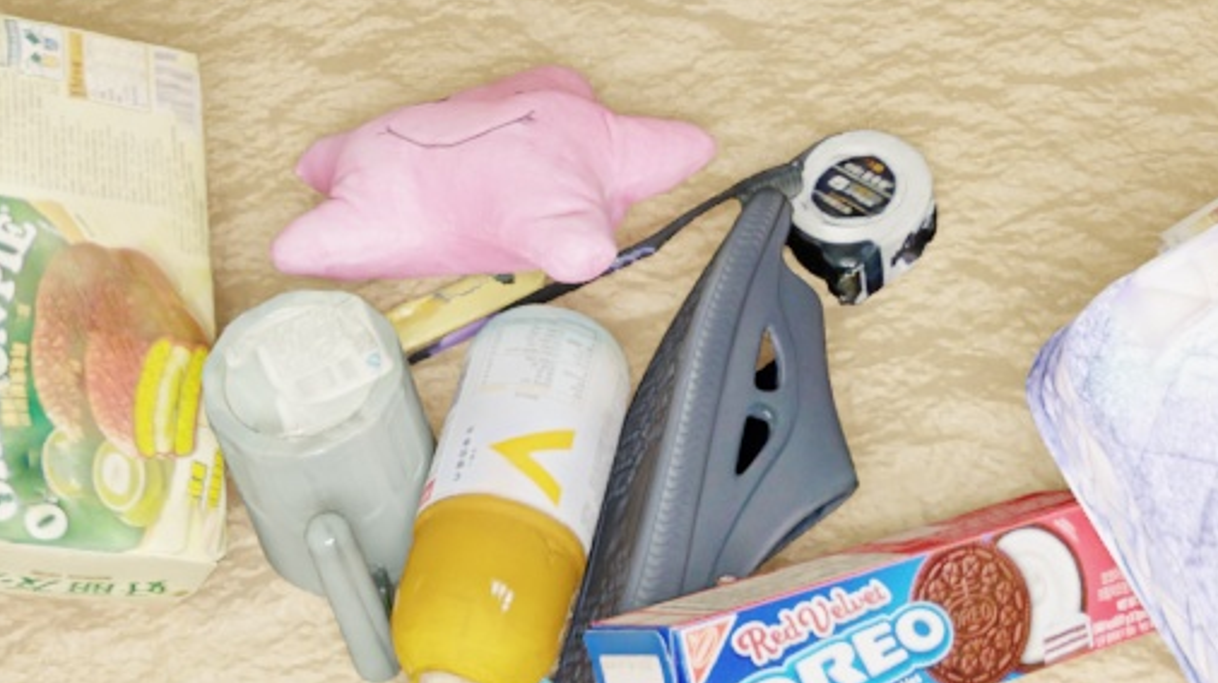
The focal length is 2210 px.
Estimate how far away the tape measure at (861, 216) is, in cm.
93.6
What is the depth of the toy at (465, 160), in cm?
95.1
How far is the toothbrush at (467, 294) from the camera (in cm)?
93.3
